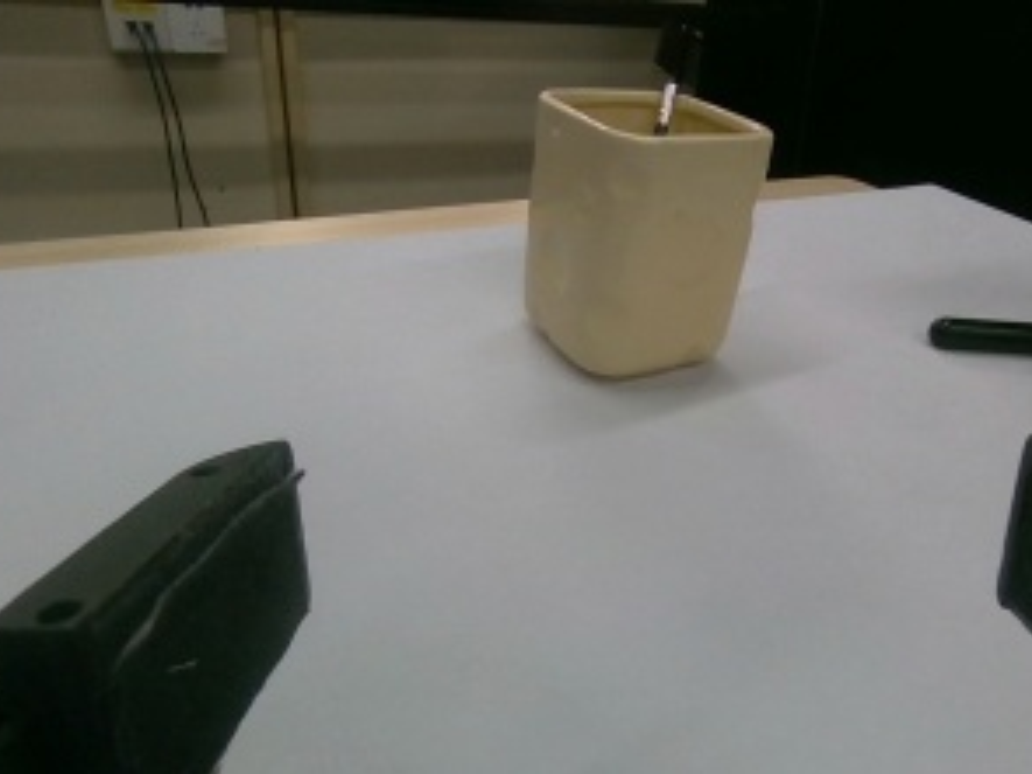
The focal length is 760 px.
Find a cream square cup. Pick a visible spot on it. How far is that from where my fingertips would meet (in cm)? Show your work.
Where the fingertips would meet: pixel (642, 470), depth ≈ 11.4 cm
Cream square cup: pixel (641, 197), depth ≈ 29.0 cm
Forward = object depth - fingertip depth = 29.0 - 11.4 = 17.6 cm
Right of the fingertips ≈ 1.5 cm
Down from the fingertips ≈ -9.2 cm
Total distance = √(forward² + right² + down²) = √(17.6² + 1.5² + (-9.2)²) = 19.9 cm
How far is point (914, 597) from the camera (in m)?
0.25
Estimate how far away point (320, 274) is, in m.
0.40
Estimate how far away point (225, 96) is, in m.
1.31
